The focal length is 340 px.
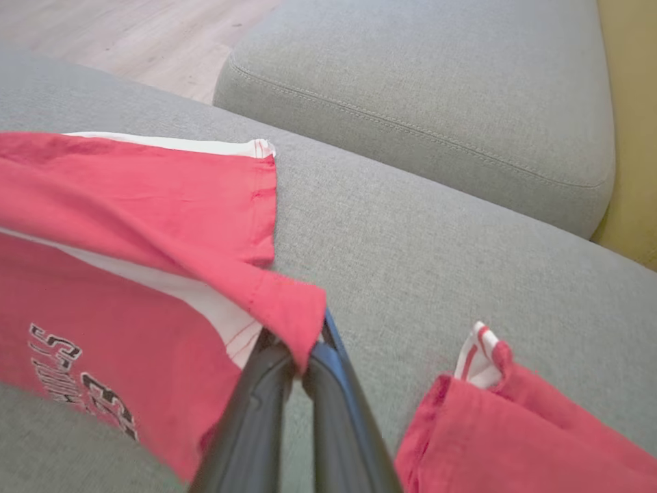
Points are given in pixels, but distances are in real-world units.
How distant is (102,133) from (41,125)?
0.199ft

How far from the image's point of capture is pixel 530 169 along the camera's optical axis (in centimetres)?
42.1

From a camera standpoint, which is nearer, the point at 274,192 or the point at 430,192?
the point at 274,192

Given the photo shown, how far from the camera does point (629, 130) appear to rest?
1.626 feet

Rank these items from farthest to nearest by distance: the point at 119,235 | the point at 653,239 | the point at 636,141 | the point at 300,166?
1. the point at 636,141
2. the point at 653,239
3. the point at 300,166
4. the point at 119,235

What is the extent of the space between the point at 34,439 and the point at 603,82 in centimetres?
77.6

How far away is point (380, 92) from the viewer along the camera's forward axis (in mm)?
444

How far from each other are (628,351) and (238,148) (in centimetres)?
33.7

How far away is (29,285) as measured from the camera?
13.2cm

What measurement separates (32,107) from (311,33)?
36.1 cm

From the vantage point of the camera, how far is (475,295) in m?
0.247

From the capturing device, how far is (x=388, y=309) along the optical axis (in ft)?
0.735

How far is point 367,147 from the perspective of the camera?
1.471 feet

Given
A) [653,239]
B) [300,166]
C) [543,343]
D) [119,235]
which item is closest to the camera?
[119,235]

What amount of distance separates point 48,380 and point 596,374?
0.324 meters

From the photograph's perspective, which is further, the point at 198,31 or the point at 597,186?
the point at 198,31

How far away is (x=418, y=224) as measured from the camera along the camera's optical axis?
11.17 inches

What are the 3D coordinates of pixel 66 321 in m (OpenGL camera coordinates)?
(-0.112, -0.032, -0.131)

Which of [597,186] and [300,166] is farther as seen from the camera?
[597,186]

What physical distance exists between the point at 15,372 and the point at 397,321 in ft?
0.707

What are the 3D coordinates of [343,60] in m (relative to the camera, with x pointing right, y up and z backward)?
(0.018, 0.242, -0.463)

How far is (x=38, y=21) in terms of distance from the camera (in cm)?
113.2

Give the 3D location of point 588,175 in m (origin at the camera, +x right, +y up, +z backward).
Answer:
(0.307, 0.083, -0.429)
